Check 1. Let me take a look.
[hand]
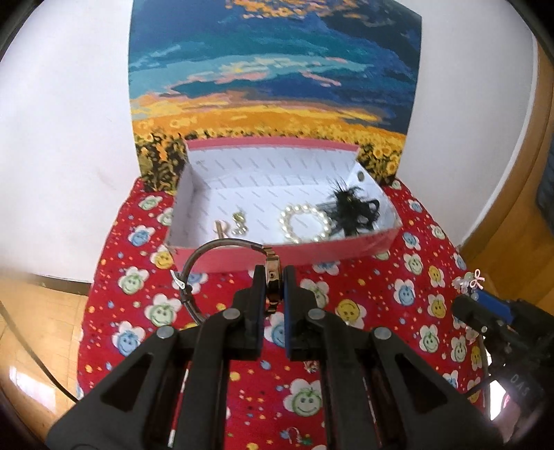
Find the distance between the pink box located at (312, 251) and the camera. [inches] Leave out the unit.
8.8
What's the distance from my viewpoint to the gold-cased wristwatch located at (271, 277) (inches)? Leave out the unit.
4.2
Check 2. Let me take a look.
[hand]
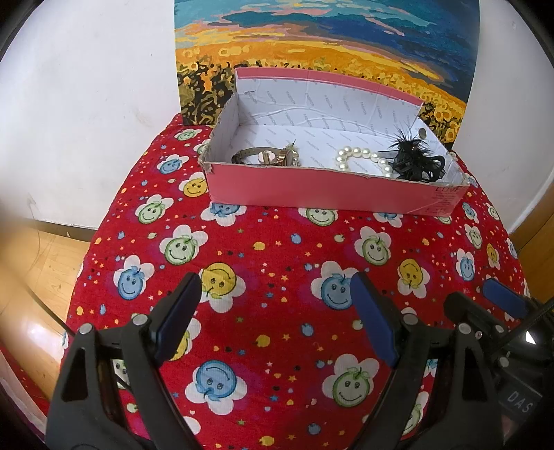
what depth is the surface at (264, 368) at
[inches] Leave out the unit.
4.4
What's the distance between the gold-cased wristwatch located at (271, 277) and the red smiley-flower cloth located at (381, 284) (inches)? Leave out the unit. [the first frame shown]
7.5
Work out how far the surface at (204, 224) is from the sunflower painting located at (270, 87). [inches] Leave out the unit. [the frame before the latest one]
8.6
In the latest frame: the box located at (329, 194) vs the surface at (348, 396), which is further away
box located at (329, 194)
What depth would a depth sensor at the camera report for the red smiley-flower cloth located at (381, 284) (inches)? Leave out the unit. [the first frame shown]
9.1
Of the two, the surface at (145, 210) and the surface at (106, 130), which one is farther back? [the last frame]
surface at (106, 130)
